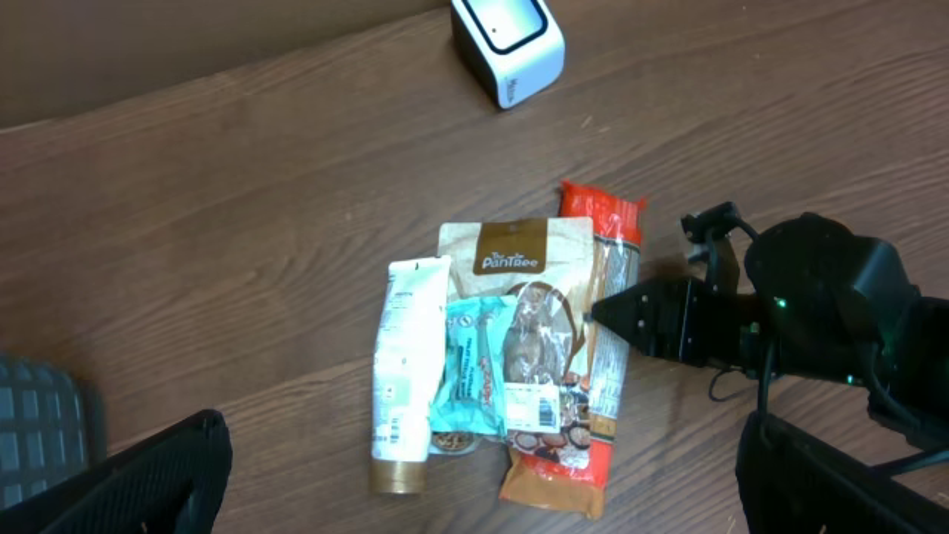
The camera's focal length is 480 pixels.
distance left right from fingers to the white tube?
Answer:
2.4 inches left
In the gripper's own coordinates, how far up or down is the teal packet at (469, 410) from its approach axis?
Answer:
8.9 inches down
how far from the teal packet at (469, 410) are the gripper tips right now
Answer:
13.5 inches
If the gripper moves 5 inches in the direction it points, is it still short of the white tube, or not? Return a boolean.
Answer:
True
